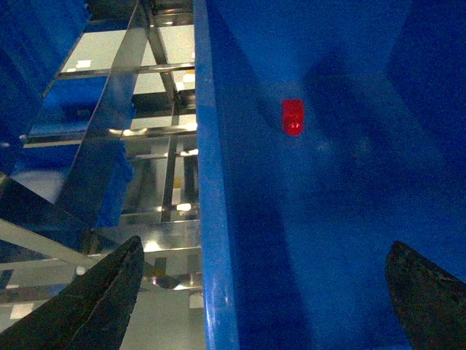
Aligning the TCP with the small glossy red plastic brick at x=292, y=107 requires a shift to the right.
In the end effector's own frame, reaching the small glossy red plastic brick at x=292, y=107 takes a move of 7.1 cm right, 6.0 cm down and 38.1 cm forward.
